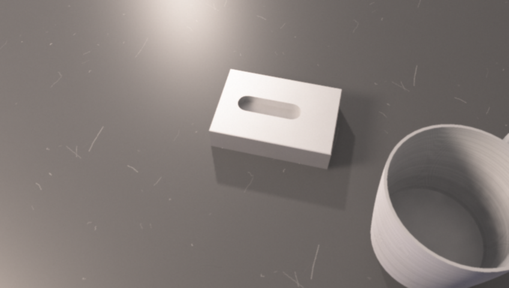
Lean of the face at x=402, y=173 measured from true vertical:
7 degrees
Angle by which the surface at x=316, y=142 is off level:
0 degrees
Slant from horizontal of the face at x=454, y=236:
0 degrees
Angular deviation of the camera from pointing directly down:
33 degrees
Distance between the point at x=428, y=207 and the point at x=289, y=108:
4.4 inches
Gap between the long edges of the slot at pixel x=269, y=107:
0.5 inches
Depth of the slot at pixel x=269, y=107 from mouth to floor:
0.3 inches
